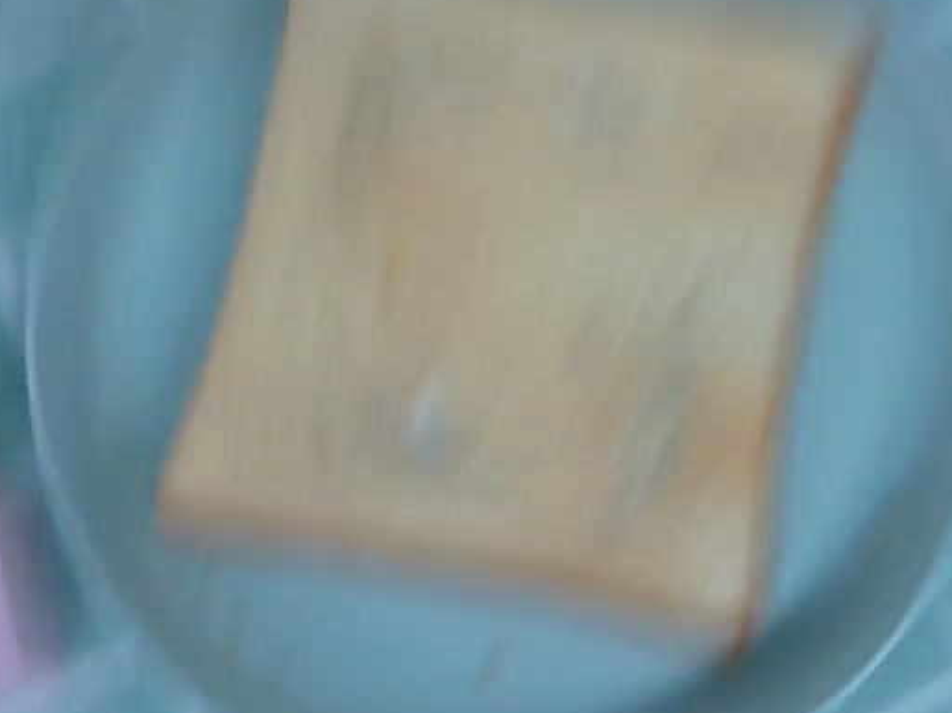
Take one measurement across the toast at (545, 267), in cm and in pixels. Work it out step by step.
True span ≈ 10.1 cm
Endpoints: (248, 208), (800, 319)
Span in pixels = √((800 − 248)² + (319 − 208)²) = 563 px
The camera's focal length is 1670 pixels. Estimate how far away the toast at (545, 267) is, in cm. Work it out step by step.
Distance from the camera = focal length × true span / span in pixels = 1670 × 10.1 / 563 = 30.0 cm
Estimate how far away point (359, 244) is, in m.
0.297
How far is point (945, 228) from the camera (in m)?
0.356
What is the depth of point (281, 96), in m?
0.300
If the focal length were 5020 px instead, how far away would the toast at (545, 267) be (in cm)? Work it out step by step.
Distance from the camera = focal length × true span / span in pixels = 5020 × 10.1 / 563 = 90.1 cm
